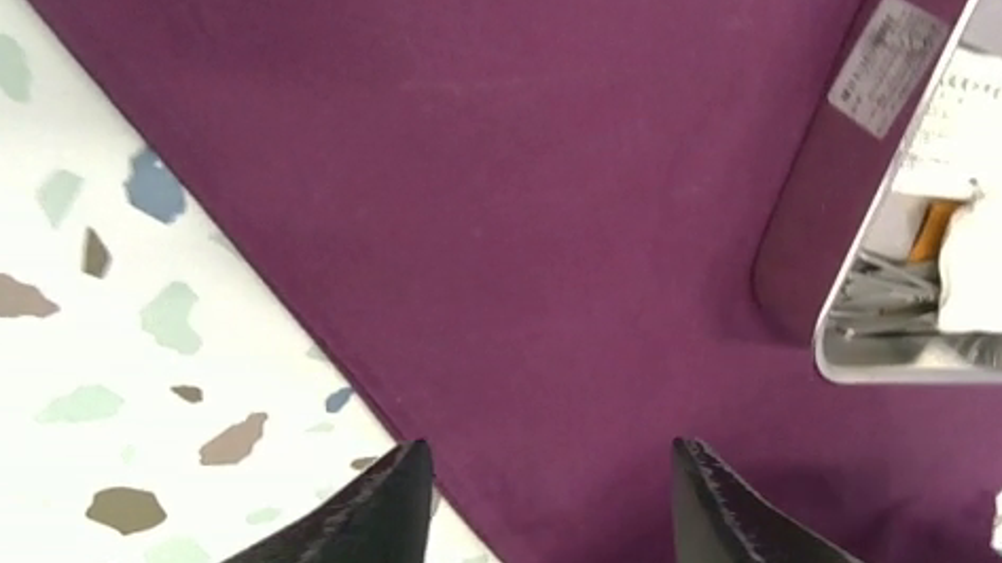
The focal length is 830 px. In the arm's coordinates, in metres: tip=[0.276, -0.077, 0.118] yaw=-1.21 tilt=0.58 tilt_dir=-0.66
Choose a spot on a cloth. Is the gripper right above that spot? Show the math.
Cloth: at (488, 56)
Spot straight below the gripper: (373, 220)
Gap right in the picture: about 0.036 m
Gap up in the picture: about 0.041 m
Picture right, in the arm's axes = (cos(yaw), sin(yaw)) = (cos(-1.21), sin(-1.21)) = (0.353, -0.936)
Picture up, in the arm's axes = (-sin(yaw), cos(yaw)) = (0.936, 0.353)
Move = gap right * picture right + gap up * picture up = 0.036 * (0.353, -0.936) + 0.041 * (0.936, 0.353) = (0.051, -0.019) m
Target = tip + move = (0.276, -0.077) + (0.051, -0.019) = (0.327, -0.096) m
Distance to move = sqrt(0.051^2 + (-0.019)^2) = 0.054 m
Lined up (within 0.02 m)? 0.054 >= 0.02, so no
